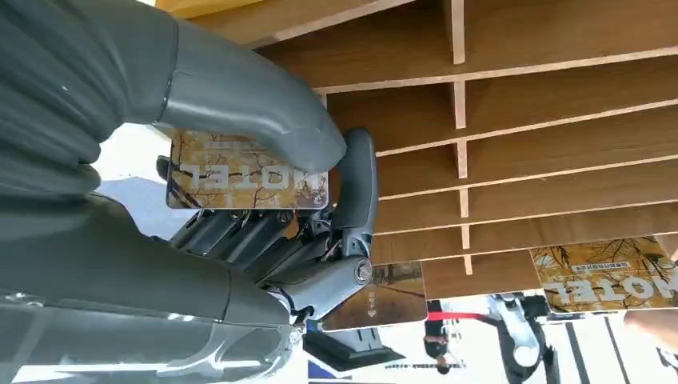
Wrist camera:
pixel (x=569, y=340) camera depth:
7.07 metres
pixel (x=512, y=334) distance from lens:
1.62 metres
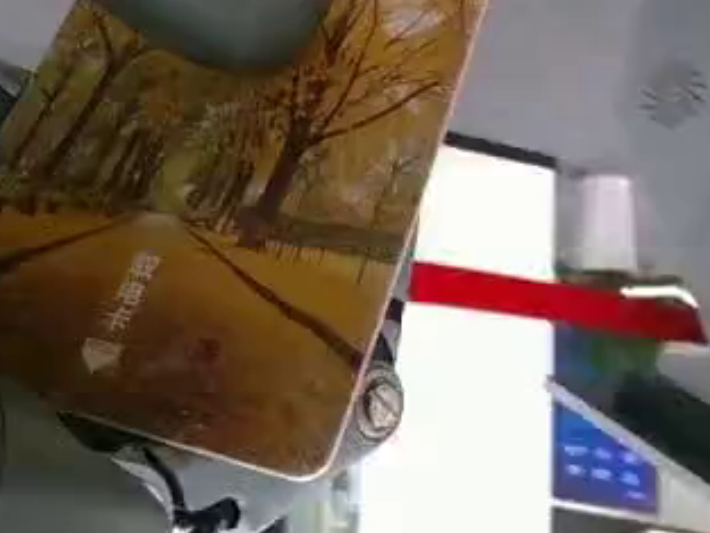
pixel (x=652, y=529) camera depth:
9.47 metres
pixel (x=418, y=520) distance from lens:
3.51 metres
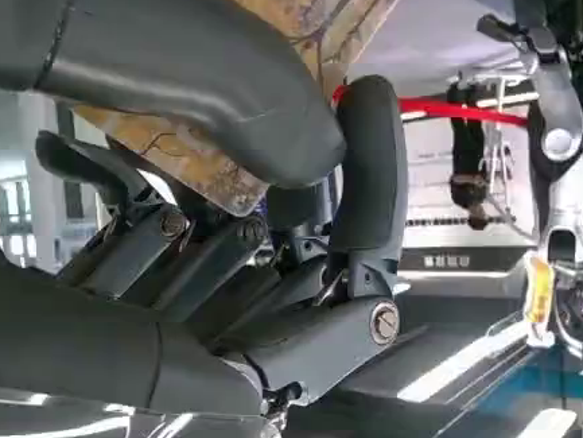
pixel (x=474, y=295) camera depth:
8.07 metres
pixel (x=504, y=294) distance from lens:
7.73 metres
